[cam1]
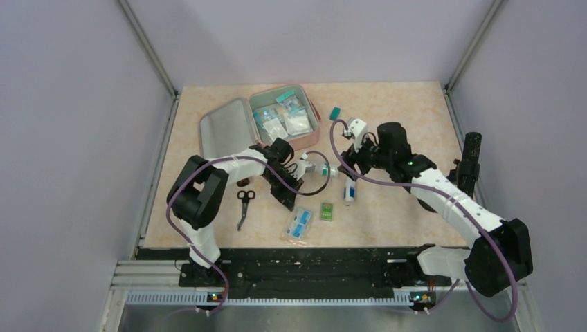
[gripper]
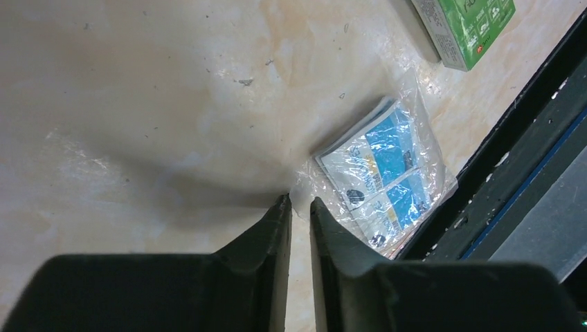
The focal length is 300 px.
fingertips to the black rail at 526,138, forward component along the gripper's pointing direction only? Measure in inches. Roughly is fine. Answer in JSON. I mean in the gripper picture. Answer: {"value_in": 4}
